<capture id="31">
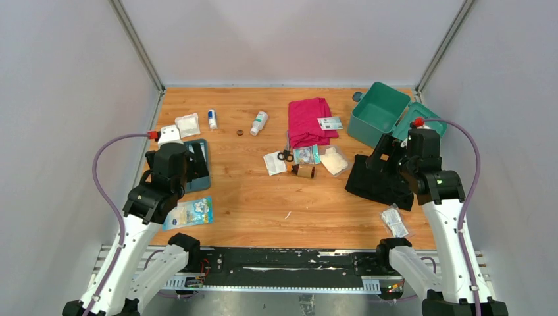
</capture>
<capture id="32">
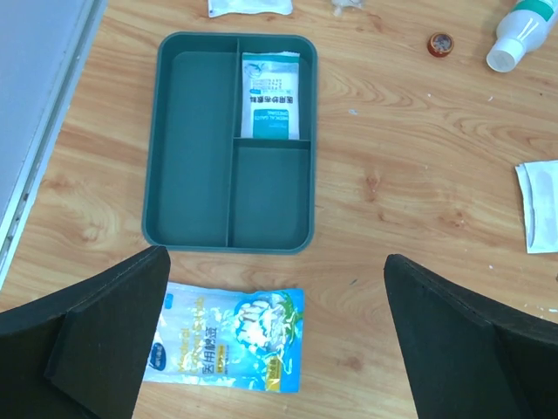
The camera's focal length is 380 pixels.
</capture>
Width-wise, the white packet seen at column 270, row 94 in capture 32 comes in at 57 mm.
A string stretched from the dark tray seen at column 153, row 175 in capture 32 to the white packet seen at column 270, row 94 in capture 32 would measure 143 mm.
